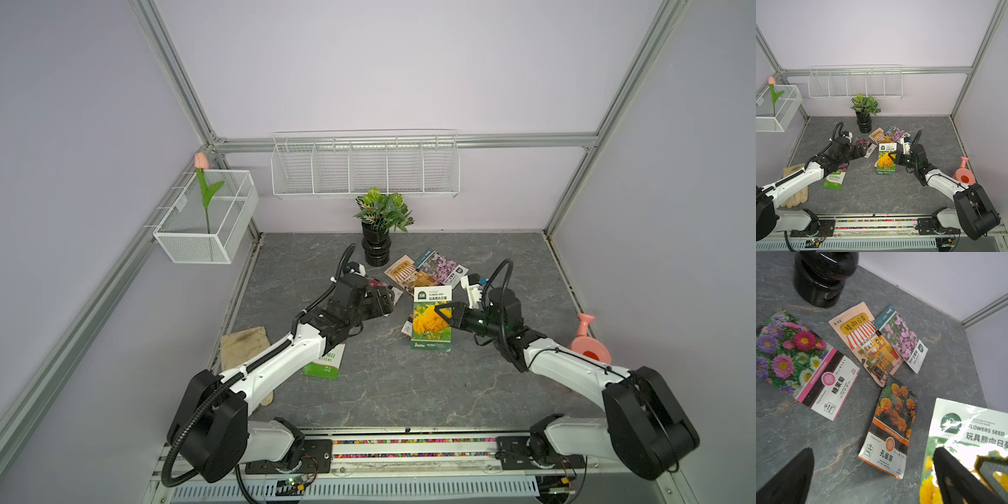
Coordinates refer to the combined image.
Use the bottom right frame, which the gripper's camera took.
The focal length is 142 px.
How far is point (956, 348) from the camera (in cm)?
55.8
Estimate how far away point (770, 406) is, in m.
0.203
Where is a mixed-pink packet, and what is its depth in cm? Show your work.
Pixel: (790, 356)
Edge pixels: (779, 390), (815, 333)
Apparent size = sqrt((815 - 779)^2 + (390 - 333)^2) = 67 px
True size: about 11.4 cm
Distance = focal length * true size / apparent size = 142 * 11.4 / 67 = 24.2 cm
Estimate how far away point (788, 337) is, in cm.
24.2
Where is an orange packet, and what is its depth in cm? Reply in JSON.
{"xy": [894, 422], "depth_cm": 29.8}
